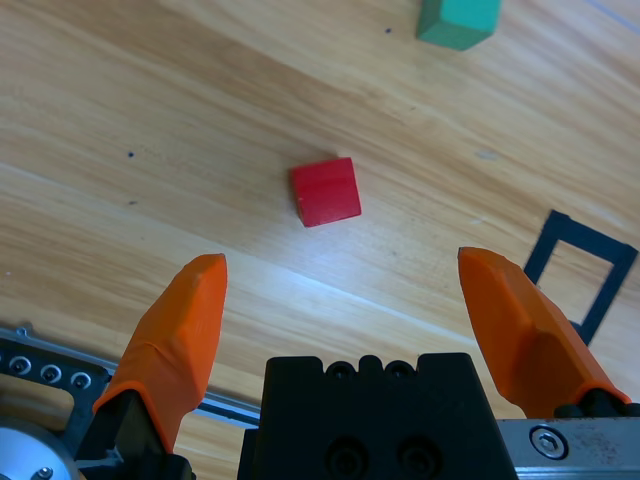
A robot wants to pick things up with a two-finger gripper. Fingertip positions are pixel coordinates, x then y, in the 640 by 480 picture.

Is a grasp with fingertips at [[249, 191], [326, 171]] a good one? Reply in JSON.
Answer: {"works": false, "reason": "finger_hits_object"}

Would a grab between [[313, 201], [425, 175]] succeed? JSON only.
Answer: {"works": false, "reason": "finger_hits_object"}

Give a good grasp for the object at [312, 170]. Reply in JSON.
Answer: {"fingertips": [[279, 200], [362, 180]]}

